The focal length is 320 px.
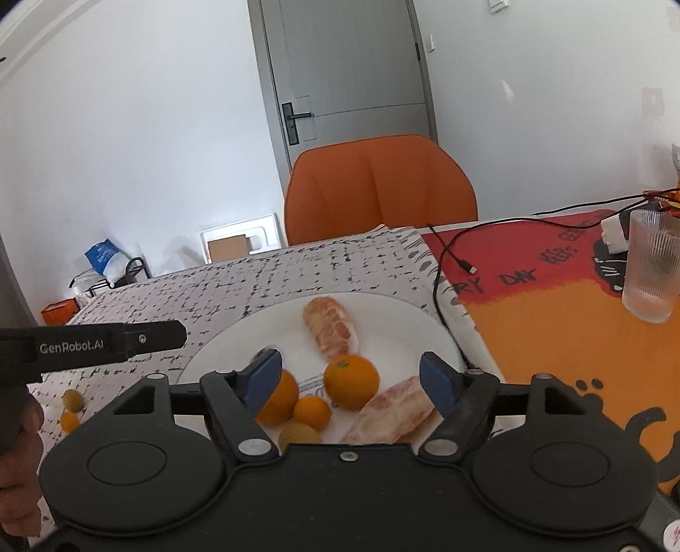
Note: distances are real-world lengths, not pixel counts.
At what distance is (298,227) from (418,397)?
586 millimetres

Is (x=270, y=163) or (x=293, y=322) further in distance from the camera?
(x=270, y=163)

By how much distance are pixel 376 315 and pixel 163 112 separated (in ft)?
6.038

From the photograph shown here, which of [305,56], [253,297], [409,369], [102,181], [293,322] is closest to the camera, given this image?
[409,369]

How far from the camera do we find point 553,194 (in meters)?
0.764

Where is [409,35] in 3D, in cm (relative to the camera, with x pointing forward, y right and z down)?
(132.7, 32.8, -132.9)

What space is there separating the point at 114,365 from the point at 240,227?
1.516 meters

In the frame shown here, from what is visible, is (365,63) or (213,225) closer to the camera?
(365,63)

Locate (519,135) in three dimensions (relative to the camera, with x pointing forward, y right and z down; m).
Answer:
(0.846, 0.554, -0.471)

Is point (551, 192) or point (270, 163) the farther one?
point (270, 163)

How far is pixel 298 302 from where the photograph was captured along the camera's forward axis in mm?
298

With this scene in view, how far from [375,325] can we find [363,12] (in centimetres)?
178.2

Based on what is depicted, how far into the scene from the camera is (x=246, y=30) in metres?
1.244

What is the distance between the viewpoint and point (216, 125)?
1474 mm

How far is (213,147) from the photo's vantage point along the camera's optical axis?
152.5cm

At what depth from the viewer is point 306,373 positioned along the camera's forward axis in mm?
250

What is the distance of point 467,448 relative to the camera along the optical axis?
0.056m

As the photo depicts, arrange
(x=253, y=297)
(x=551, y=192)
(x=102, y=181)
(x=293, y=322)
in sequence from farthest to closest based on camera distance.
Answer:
(x=102, y=181), (x=551, y=192), (x=253, y=297), (x=293, y=322)

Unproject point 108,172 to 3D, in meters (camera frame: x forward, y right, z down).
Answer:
(1.484, -1.512, -0.676)

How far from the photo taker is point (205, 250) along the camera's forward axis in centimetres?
173.3

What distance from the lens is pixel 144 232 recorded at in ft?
5.523

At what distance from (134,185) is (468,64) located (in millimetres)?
1895

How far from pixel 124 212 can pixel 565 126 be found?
2.229 metres
